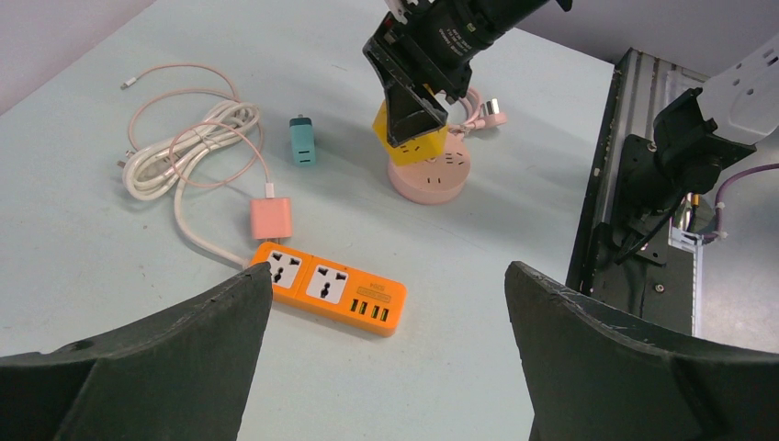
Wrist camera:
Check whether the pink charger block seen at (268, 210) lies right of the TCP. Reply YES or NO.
NO
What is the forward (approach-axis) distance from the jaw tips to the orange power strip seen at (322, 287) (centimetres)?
12.2 cm
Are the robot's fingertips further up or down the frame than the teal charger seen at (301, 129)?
down
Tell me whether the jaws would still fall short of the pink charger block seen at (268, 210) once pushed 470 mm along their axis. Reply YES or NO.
NO
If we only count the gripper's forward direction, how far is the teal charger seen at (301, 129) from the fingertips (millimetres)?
305 mm
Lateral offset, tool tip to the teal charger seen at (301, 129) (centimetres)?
left by 10.5 cm
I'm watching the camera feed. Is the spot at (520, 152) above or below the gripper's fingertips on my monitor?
above
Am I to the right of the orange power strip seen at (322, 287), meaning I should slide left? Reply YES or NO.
YES
